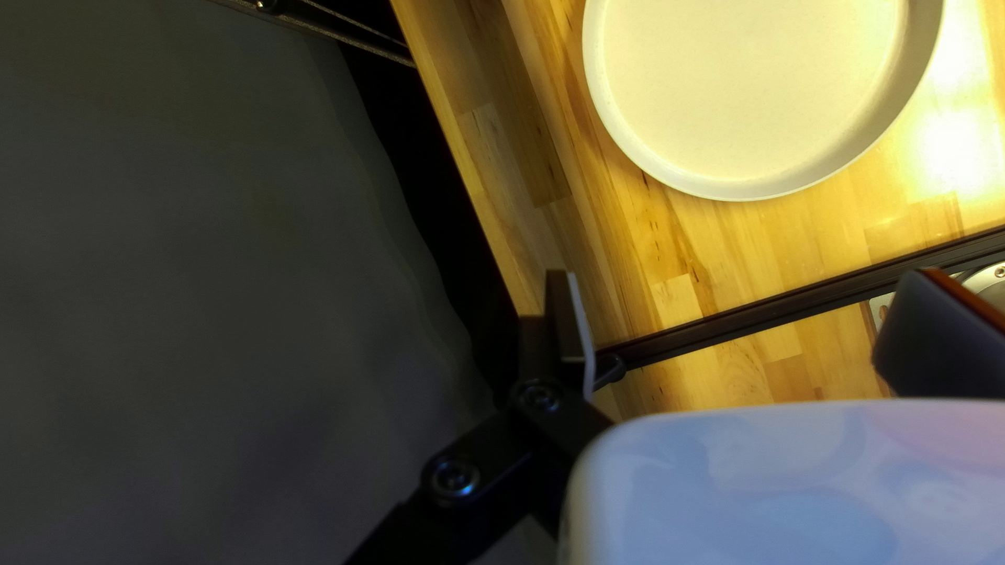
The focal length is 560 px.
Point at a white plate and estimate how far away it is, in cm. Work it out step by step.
Pixel: (751, 89)
Endpoints: (593, 100), (907, 100)
Size in pixels = 907 − 593 = 314 px
Physical size ≈ 22.5 cm
Depth = focal length × physical size ÷ size in pixels = 560 × 22.5 ÷ 314 = 40.1 cm
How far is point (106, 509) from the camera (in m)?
0.29
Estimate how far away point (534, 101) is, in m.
0.46
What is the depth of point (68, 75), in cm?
34.6
